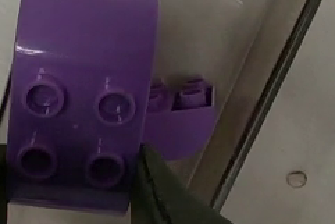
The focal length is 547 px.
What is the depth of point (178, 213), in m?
0.10
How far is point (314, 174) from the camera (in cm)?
23.1
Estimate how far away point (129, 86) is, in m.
0.14
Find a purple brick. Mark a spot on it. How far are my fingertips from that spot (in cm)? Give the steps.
Where the fingertips would meet: pixel (71, 155), depth ~ 14.9 cm
Purple brick: pixel (82, 88), depth ~ 13.6 cm
Forward = object depth - fingertip depth = 13.6 - 14.9 = -1.3 cm
Right of the fingertips ~ 0.3 cm
Down from the fingertips ~ -1.8 cm
Distance = sqrt(forward**2 + right**2 + down**2) = sqrt((-1.3)**2 + 0.3**2 + (-1.8)**2) = 2.2 cm
